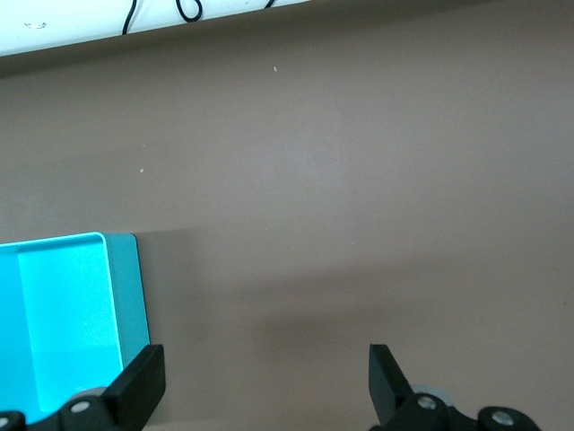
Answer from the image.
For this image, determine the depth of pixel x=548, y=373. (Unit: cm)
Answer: 56.0cm
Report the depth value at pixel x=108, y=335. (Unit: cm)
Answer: 61.1cm
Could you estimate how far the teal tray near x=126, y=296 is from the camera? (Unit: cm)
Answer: 54.4cm
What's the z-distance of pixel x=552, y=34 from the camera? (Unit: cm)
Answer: 53.8cm
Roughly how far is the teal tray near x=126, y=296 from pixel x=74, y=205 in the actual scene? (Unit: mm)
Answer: 202mm
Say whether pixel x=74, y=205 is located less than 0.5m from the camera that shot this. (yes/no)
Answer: no
